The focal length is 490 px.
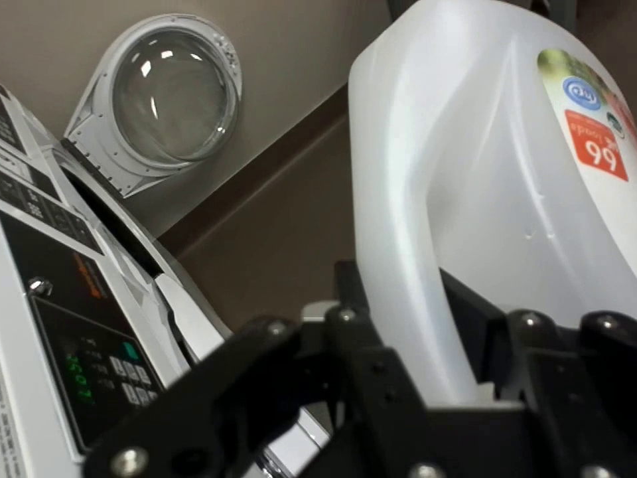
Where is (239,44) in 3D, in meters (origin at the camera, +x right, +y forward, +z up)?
(-0.249, 1.531, 0.613)

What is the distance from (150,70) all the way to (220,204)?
59.1 cm

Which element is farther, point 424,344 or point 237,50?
point 237,50

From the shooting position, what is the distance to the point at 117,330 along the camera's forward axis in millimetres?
479

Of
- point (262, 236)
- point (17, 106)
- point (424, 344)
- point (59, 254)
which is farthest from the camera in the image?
point (262, 236)

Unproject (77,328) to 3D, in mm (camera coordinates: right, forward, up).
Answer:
(-213, 423, -79)

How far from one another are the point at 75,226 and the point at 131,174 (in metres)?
0.823

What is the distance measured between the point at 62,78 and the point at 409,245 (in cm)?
140.1

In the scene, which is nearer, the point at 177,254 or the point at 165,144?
the point at 165,144

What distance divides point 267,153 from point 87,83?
26.72 inches

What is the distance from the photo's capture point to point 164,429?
0.085 m

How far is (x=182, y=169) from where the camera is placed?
1510 mm

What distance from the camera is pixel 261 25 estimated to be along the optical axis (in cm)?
153.9

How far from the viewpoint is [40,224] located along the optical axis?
22.19 inches

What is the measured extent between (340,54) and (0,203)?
57.80 inches

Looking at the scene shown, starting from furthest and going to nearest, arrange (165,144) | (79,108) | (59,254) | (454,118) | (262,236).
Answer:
1. (262,236)
2. (165,144)
3. (79,108)
4. (59,254)
5. (454,118)

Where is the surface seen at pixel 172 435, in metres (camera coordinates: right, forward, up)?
(-0.025, 0.084, -0.034)

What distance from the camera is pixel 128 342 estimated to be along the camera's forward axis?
47.8 centimetres

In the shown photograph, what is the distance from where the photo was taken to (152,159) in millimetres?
1447

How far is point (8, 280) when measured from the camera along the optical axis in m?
0.398

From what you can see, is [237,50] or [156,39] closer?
[156,39]

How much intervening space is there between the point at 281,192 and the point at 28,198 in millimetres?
1264

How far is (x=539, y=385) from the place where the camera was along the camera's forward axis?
0.092 metres
